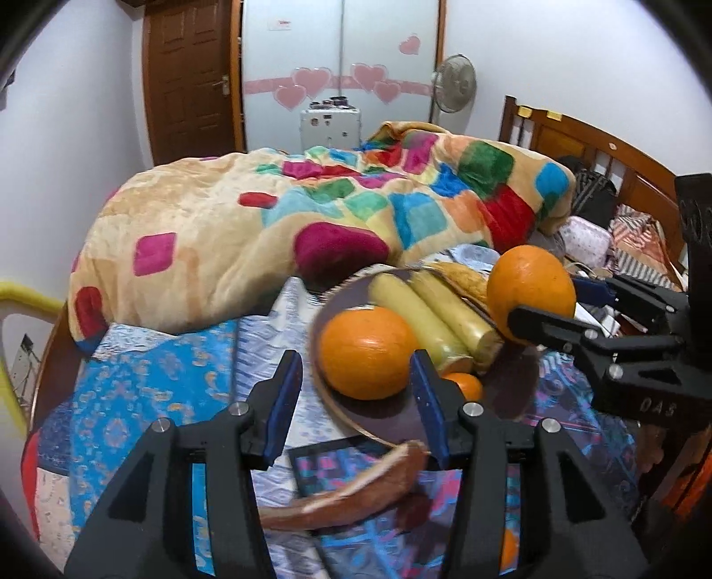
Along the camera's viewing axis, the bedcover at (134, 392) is 6.6 inches out.
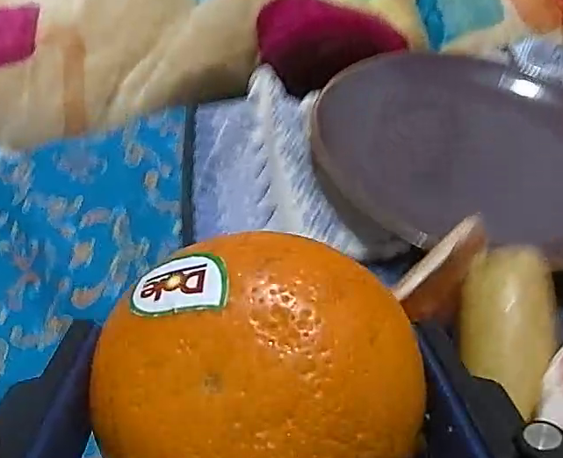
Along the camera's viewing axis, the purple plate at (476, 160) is 11.4 inches out.
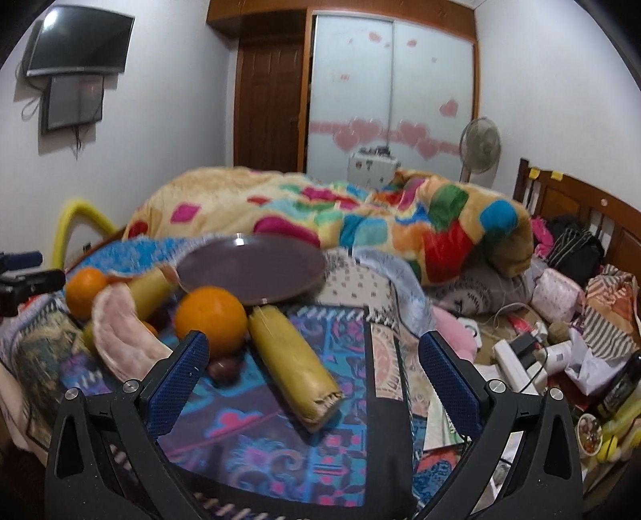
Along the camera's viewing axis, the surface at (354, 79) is 64.0 inches out.
